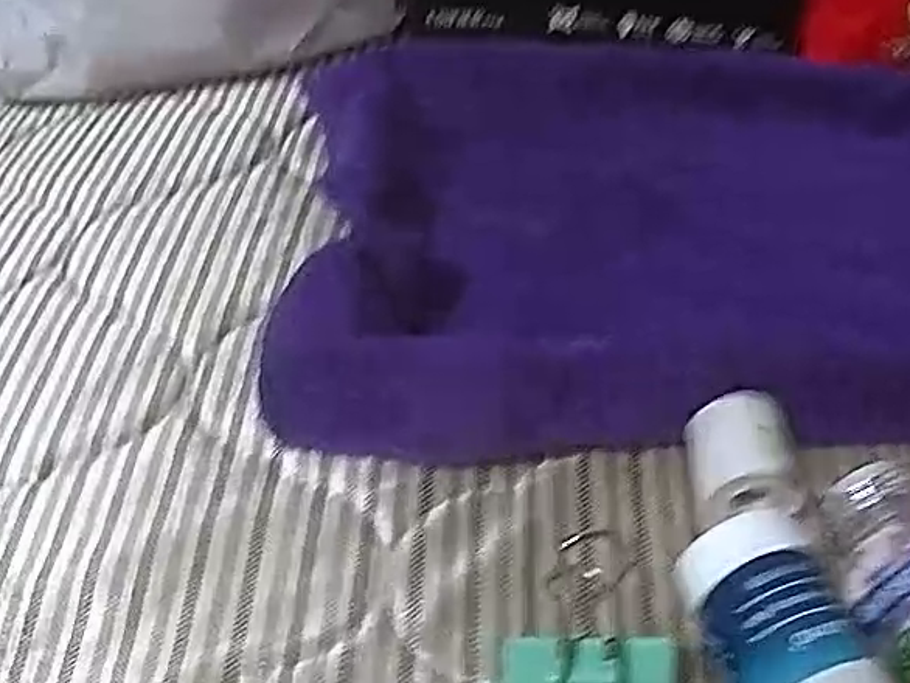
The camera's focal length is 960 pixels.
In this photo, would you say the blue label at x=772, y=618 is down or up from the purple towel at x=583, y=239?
Down.
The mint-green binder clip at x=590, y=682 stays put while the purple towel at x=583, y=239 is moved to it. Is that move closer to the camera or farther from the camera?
Closer.
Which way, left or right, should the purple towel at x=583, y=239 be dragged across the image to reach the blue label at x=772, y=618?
Right.
